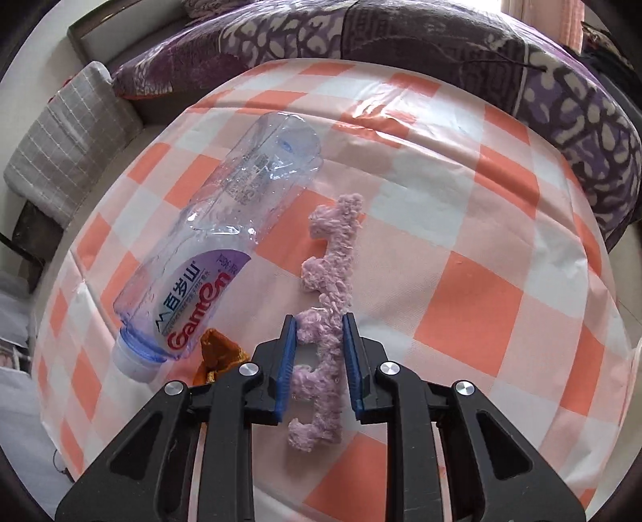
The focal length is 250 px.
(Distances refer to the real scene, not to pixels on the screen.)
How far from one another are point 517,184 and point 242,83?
340 mm

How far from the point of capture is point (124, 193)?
8.22 inches

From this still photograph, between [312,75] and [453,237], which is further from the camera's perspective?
[312,75]

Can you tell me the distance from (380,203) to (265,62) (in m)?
0.41

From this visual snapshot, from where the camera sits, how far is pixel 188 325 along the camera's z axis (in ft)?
0.34

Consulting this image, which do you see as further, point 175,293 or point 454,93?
point 454,93

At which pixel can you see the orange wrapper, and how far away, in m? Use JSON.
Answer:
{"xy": [217, 353], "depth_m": 0.112}

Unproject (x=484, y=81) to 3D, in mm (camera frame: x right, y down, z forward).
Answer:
(210, -233, 201)

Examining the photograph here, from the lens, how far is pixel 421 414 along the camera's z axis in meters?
0.05

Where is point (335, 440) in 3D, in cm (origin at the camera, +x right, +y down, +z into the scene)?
(0.7, 8.5, 9.6)

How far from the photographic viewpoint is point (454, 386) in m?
0.06

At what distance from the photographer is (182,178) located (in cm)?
19.4

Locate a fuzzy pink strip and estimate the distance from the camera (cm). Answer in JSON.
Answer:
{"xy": [327, 305], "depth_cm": 12.1}

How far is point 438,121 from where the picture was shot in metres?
0.17

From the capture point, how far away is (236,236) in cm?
11.4

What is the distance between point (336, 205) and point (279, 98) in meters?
0.16

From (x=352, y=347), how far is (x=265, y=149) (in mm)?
111

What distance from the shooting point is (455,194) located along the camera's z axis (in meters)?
0.14

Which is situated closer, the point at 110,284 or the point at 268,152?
the point at 268,152
